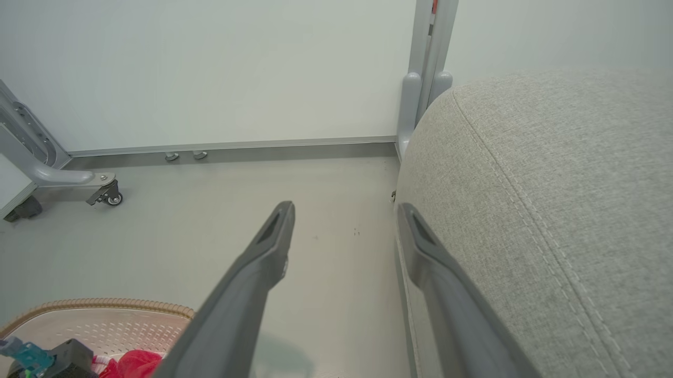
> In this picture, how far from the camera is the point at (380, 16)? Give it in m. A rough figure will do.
0.47 metres
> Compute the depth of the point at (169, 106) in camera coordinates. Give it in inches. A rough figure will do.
23 inches
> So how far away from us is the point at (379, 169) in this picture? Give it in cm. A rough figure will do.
67 centimetres
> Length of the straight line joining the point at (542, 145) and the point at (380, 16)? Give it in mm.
413 millimetres
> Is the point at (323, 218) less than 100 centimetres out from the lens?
yes
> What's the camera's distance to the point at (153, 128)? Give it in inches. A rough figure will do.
25 inches
